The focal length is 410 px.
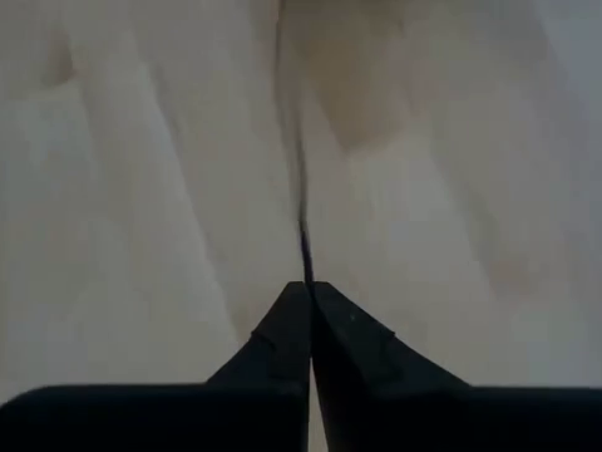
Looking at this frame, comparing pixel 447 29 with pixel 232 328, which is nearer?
pixel 232 328

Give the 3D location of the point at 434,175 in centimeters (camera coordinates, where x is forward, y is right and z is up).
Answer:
(22.2, 7.0, 2.7)

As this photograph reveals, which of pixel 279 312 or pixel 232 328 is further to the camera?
pixel 232 328

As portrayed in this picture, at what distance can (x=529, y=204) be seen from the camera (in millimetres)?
219

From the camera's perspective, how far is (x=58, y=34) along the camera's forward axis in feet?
0.793

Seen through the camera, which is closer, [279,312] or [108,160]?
[279,312]

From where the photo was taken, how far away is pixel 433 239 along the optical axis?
0.710 feet

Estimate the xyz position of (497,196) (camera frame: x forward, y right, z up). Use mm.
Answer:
(220, 102, 15)

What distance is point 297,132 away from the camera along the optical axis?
0.228 metres

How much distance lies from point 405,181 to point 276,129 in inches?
2.98

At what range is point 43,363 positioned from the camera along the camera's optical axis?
20.8 centimetres

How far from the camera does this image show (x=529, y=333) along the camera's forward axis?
0.682ft

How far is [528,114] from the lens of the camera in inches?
8.94

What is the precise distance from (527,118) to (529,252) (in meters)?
0.072

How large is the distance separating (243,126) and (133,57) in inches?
3.25

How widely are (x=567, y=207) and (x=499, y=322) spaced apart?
6.9 centimetres

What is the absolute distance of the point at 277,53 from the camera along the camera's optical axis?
0.775ft

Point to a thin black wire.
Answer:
(300,188)
